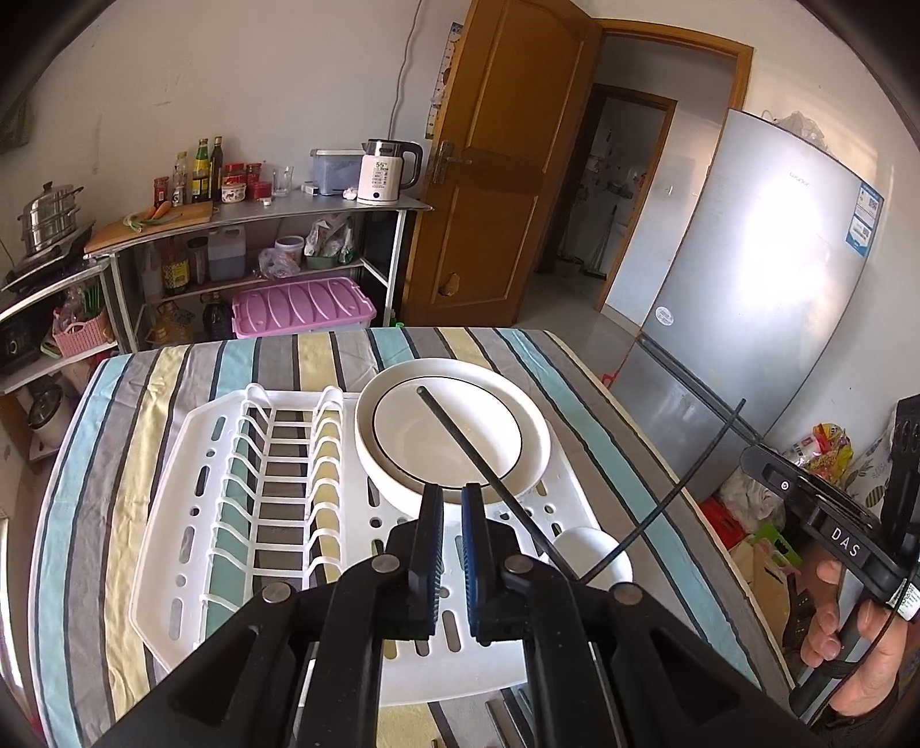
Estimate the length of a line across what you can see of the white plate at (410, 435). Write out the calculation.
Physical size ≈ 11.7 cm
Edges: (373, 418), (521, 446)
Apparent size = √((521 - 373)² + (446 - 418)²) = 151 px
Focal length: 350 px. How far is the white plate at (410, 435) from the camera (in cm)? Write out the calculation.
Depth = focal length · physical size / apparent size = 350 · 11.7 / 151 = 27.1 cm
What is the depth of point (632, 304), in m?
2.568
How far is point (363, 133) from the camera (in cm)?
115.6
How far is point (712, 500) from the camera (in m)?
0.921
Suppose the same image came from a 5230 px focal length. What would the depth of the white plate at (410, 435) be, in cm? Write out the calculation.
Depth = focal length · physical size / apparent size = 5230 · 11.7 / 151 = 405.2 cm
